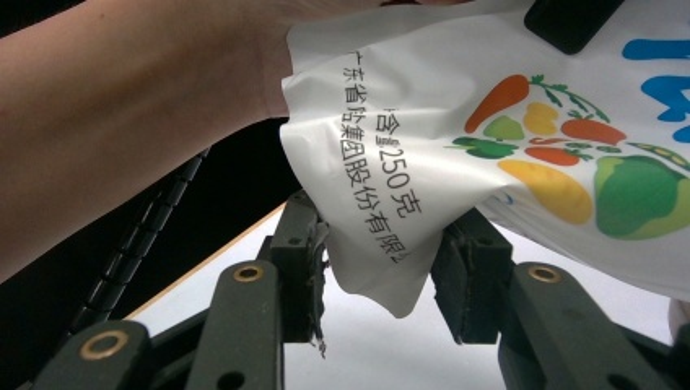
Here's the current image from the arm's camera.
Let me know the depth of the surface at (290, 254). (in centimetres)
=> 7.8
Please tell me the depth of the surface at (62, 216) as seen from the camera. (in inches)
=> 5.7
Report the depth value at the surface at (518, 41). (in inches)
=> 4.5
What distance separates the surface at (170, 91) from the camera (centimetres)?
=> 14.2
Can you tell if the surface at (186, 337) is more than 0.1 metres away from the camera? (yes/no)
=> no
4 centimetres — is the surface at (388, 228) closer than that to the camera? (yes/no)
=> no
